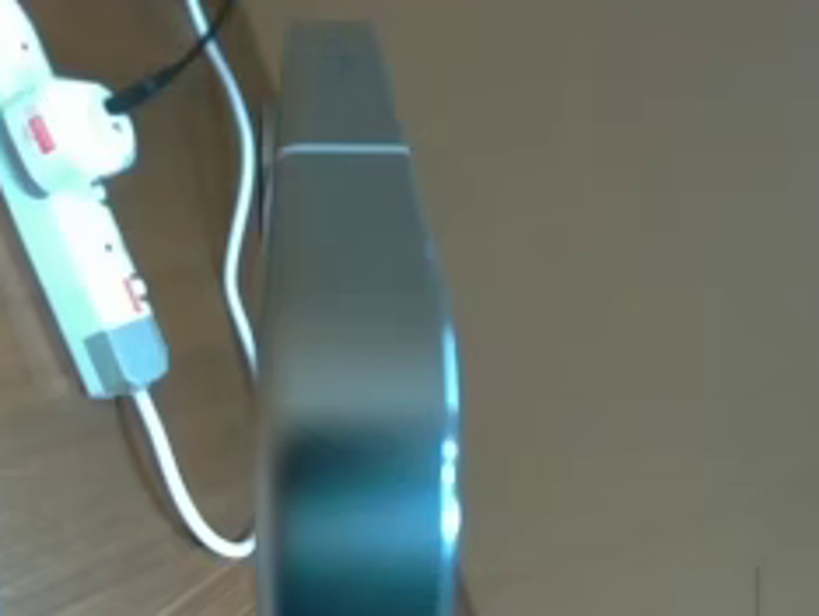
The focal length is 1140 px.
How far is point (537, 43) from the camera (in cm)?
86.7
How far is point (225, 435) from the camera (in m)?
0.69
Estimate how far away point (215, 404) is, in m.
0.68
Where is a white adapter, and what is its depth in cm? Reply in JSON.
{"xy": [54, 141], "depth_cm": 52.0}
